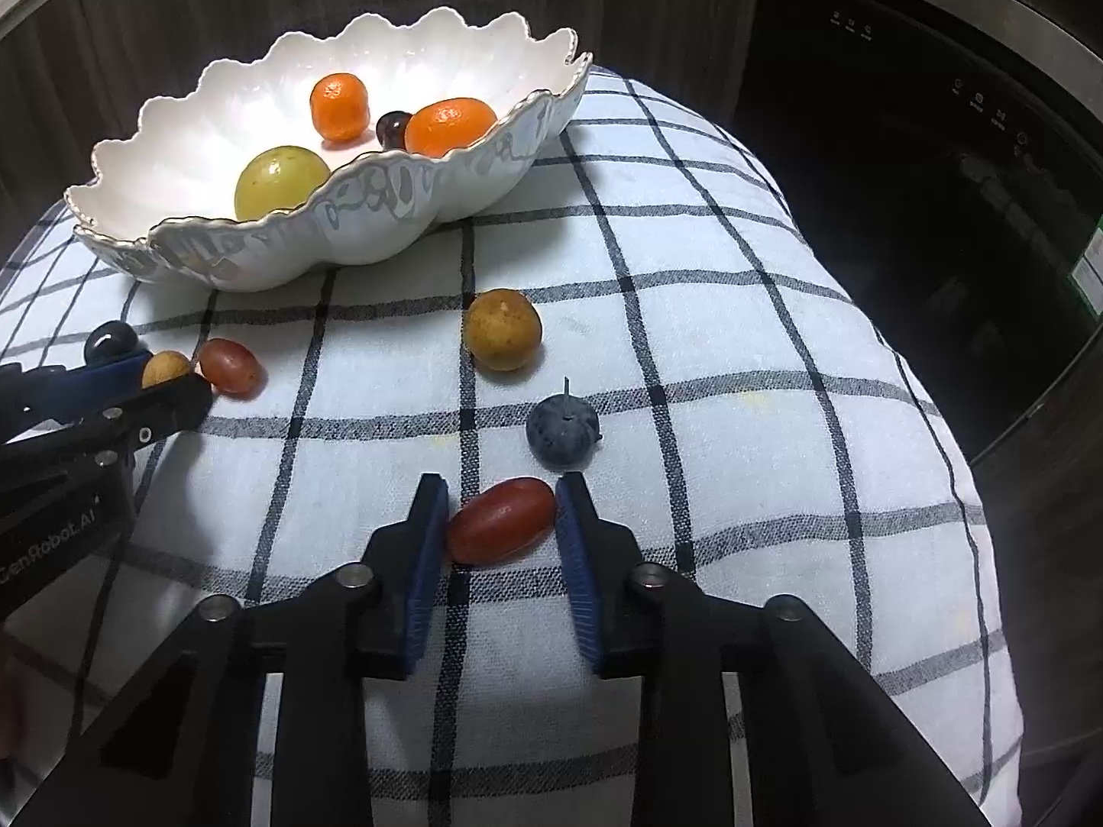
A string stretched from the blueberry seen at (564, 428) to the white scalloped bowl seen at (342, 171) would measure 9.3 centimeters.
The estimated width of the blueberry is 2.2 centimeters.
